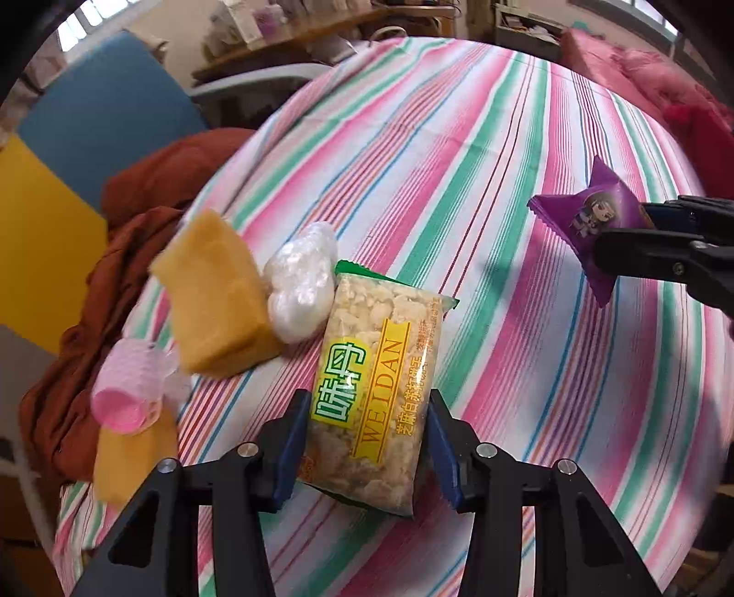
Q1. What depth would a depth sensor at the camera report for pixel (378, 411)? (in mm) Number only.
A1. 109

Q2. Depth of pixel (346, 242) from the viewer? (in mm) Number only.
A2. 168

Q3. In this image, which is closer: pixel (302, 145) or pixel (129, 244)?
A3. pixel (129, 244)

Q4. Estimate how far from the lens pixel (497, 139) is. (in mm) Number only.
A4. 181

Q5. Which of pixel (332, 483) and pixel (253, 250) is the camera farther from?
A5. pixel (253, 250)

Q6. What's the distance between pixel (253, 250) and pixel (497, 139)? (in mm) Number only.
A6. 214

